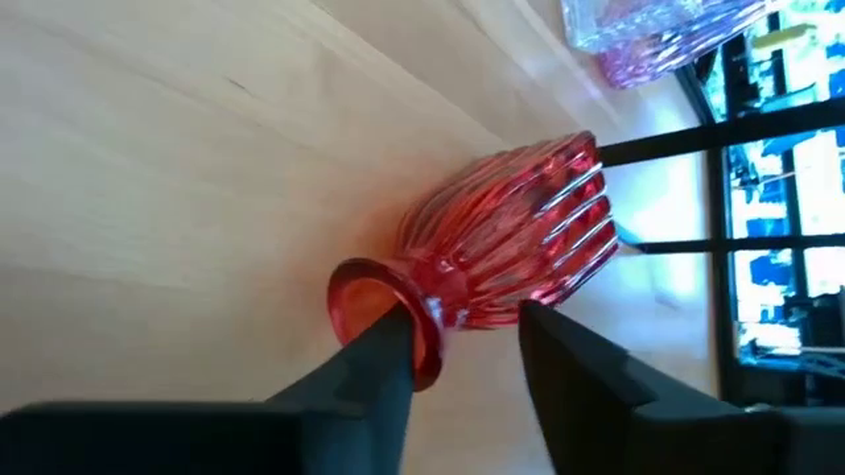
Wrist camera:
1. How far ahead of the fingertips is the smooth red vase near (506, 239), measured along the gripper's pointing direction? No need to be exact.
Looks like 2 cm.
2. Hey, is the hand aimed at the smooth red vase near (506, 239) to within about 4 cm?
yes
